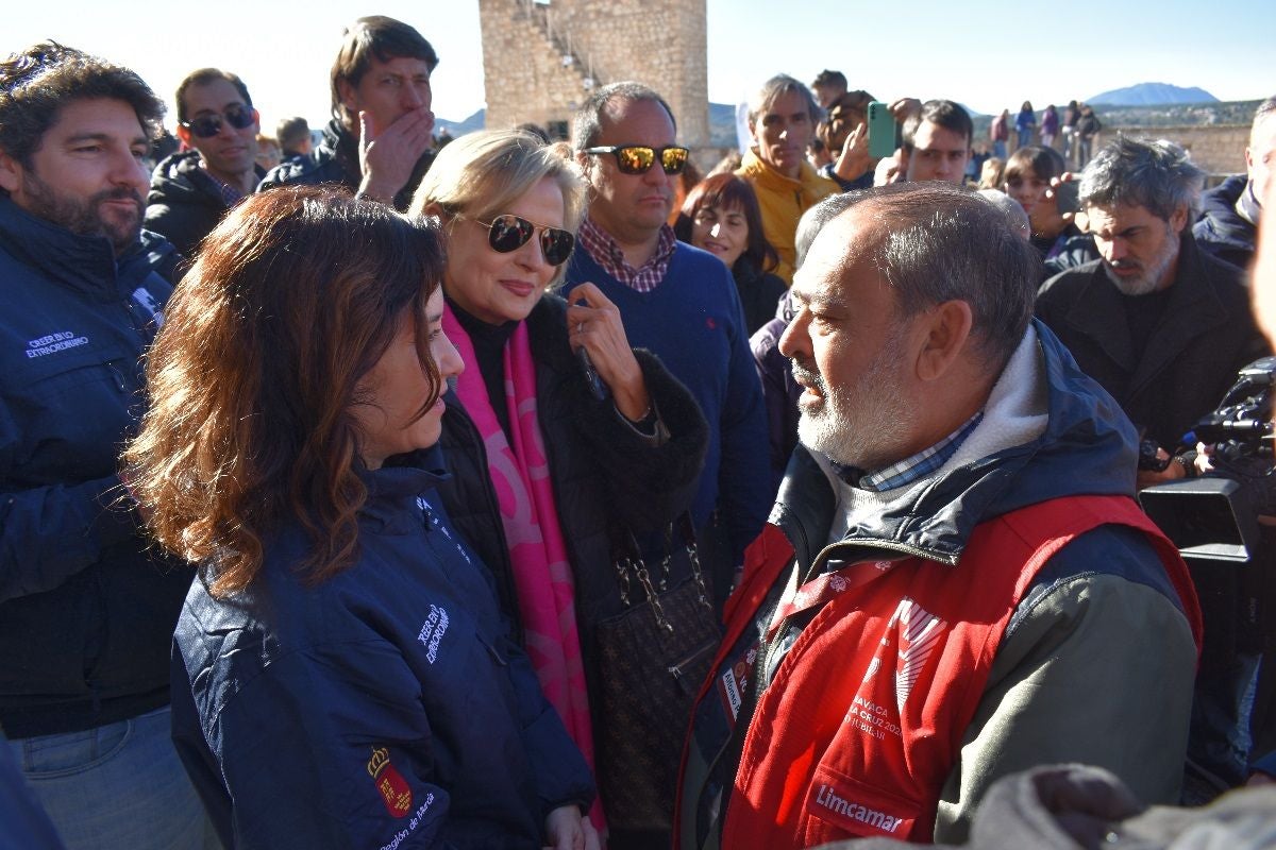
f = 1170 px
### What depth would a depth sensor at the camera report for the man in blue sweater near (674, 305)?
A) 866cm B) 90cm C) 407cm D) 191cm
D

### What's the straight distance from the dark jacket near (581, 472) over to the jacket hood near (997, 475)?
A) 28cm B) 58cm
B

### Camera distance of the black sunglasses near (644, 158)?
A) 369cm B) 198cm C) 106cm D) 57cm
B

### Which of these two is further from the camera: the dark jacket near (581, 472), the jacket hood near (997, 475)?
A) the dark jacket B) the jacket hood
A

### What's the camera depth reading for the leather handbag near (651, 682)?
A) 147cm B) 70cm
A

### How far away from the viewer does the pink scarf near (531, 528) sit?
A) 72cm B) 147cm
B

### Find how much deeper pixel (1169, 244) is than pixel (275, 502) in this image.
A) 51cm B) 91cm
B

